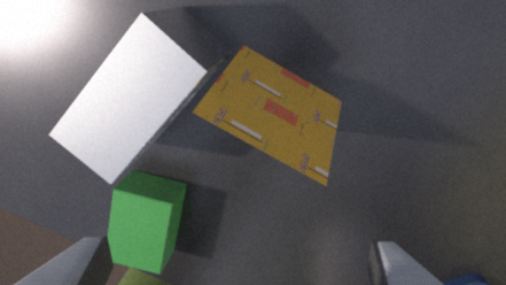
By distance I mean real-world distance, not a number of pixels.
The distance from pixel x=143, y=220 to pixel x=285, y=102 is 13.2 cm.
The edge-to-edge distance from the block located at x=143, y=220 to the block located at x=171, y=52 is 2.5 cm.
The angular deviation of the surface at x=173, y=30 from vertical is 0 degrees.
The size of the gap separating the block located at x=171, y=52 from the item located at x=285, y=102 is 0.5 cm.
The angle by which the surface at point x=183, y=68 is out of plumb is 90 degrees.
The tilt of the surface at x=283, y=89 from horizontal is 76 degrees.
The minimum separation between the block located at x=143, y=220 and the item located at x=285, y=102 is 8.9 cm.
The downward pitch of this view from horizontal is 69 degrees.
